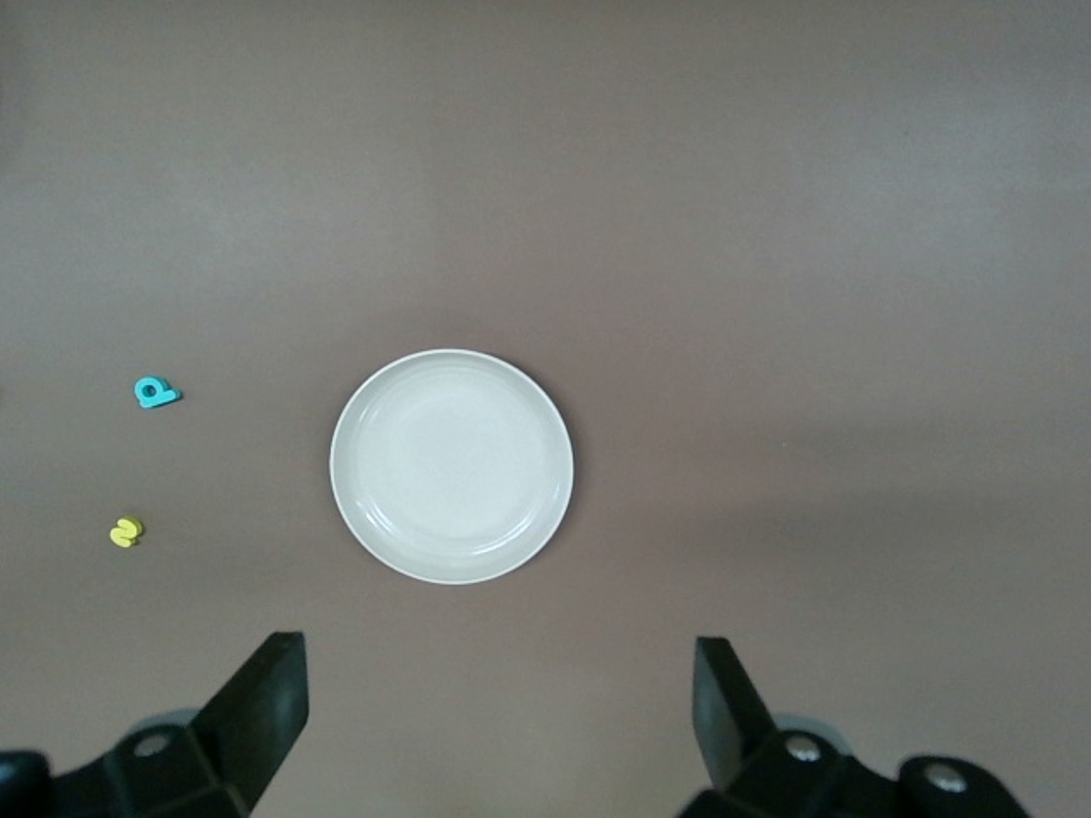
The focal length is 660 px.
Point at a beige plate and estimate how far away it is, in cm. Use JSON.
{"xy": [452, 466], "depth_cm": 55.7}
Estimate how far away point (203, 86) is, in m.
0.51
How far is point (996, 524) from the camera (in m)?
0.57
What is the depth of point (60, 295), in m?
0.54
